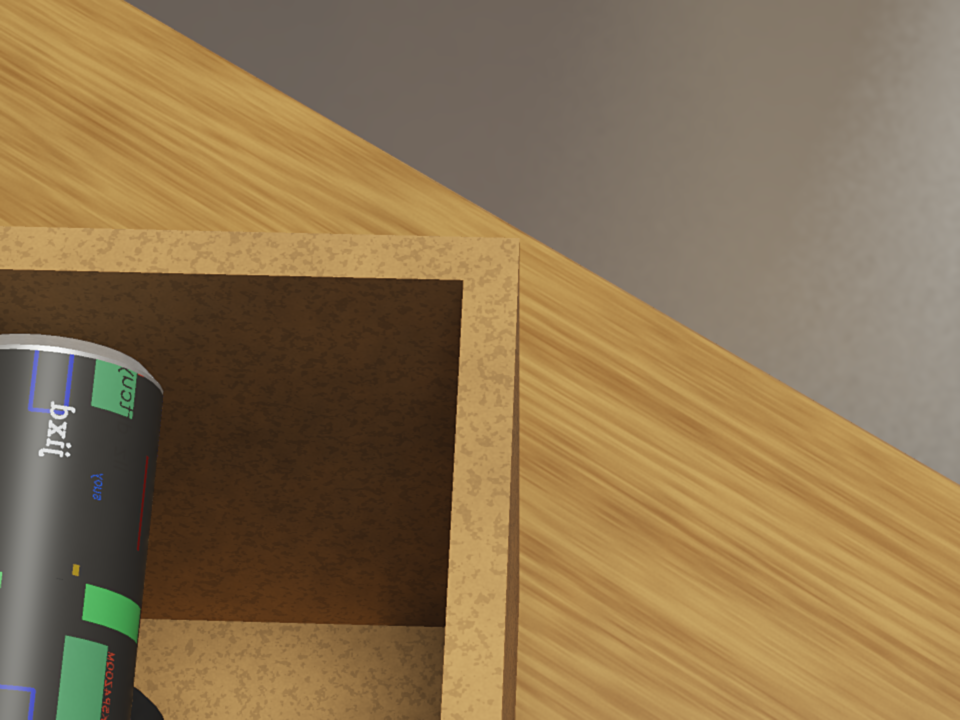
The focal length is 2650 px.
pixel <918, 201> z distance from camera = 166.4 cm.
pixel <443, 543> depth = 71.8 cm.
estimated depth of pixel <43, 662> = 56.6 cm.
pixel <147, 594> to pixel <918, 201> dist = 100.2 cm.
line length pixel <443, 543> to pixel <395, 577> = 2.4 cm.
d(pixel <43, 662>, pixel <355, 542>) = 16.5 cm.
pixel <147, 594> distance from lens = 74.7 cm.
distance camera to pixel <154, 272> = 62.1 cm.
